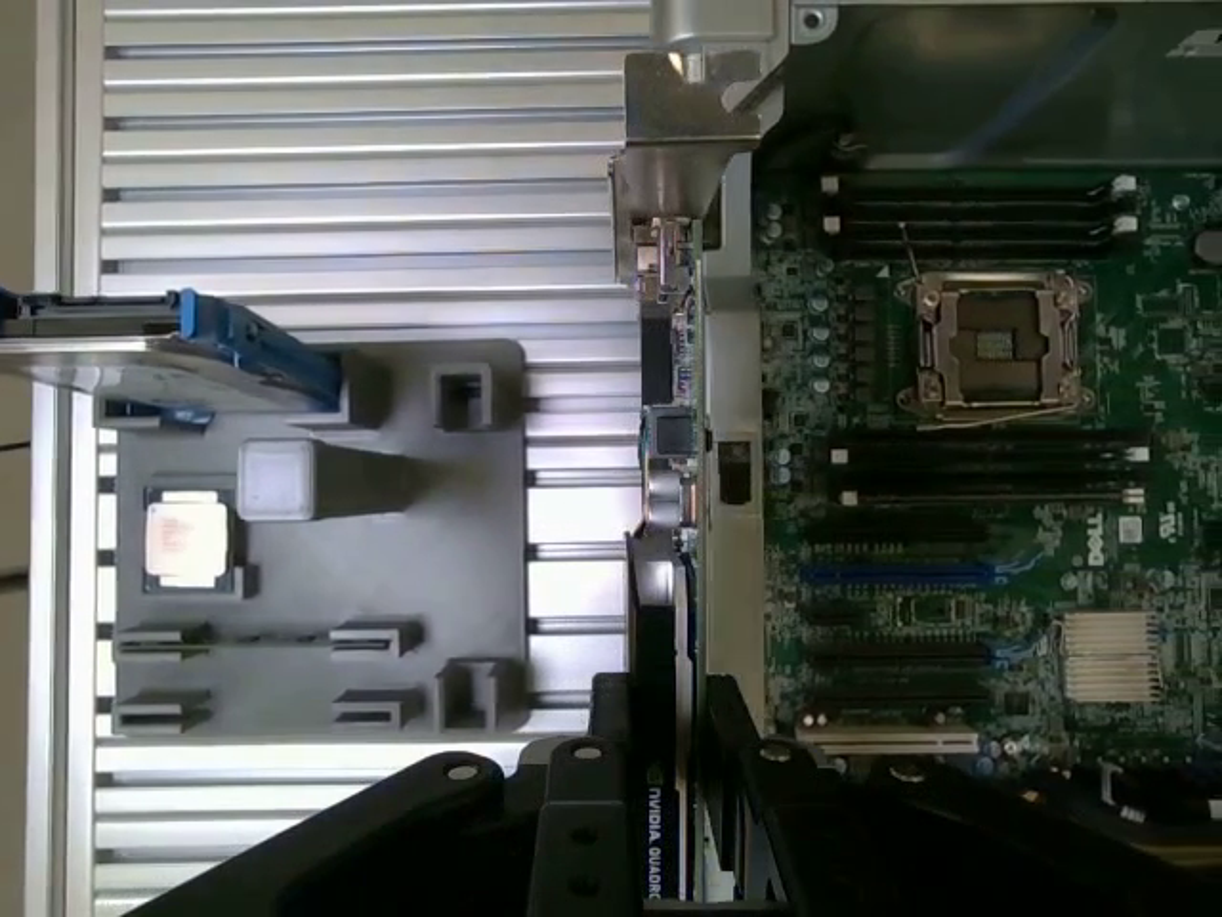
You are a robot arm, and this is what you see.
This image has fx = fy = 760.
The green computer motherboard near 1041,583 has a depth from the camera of 37.9 cm.
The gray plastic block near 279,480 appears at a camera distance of 26.0 cm.
